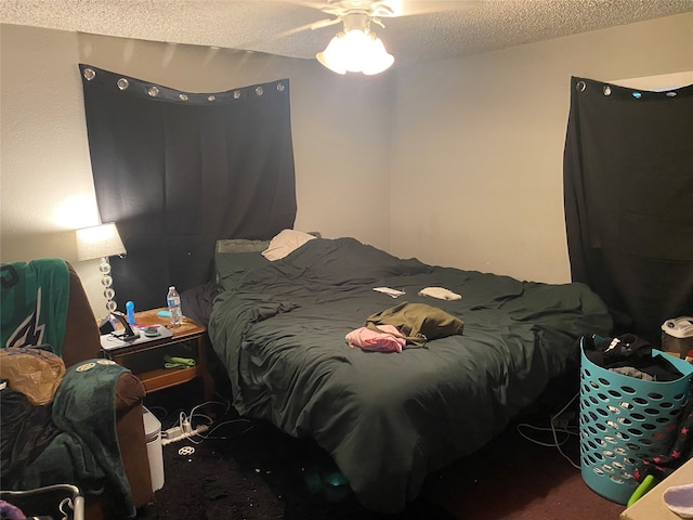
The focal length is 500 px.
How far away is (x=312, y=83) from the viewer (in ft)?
12.2

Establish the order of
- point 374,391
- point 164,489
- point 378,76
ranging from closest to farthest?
point 374,391, point 164,489, point 378,76

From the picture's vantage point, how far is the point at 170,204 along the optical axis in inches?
123

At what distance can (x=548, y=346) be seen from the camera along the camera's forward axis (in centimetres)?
229

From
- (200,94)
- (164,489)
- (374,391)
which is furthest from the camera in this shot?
(200,94)

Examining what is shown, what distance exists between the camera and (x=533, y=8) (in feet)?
8.00

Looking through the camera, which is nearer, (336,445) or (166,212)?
(336,445)

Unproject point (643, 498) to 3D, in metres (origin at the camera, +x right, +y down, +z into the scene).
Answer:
(0.68, 0.54, 1.14)

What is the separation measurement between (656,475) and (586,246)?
152 cm

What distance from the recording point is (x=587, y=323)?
249cm

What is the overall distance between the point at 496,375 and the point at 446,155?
86.6 inches

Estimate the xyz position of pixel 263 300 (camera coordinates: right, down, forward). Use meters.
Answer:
(-0.45, 0.22, 2.74)

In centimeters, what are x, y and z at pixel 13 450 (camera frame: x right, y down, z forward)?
(-113, 65, 170)

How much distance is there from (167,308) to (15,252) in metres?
0.86

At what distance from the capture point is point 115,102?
9.47 feet

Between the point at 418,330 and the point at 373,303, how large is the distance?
24.9 inches

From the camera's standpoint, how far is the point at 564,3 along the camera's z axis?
237 centimetres

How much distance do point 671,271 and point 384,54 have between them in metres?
1.86

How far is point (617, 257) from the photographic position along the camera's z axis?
284 centimetres

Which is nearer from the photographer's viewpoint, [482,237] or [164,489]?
[164,489]

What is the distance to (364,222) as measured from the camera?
13.8ft

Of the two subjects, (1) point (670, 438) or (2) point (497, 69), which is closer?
(1) point (670, 438)

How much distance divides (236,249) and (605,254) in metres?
2.28
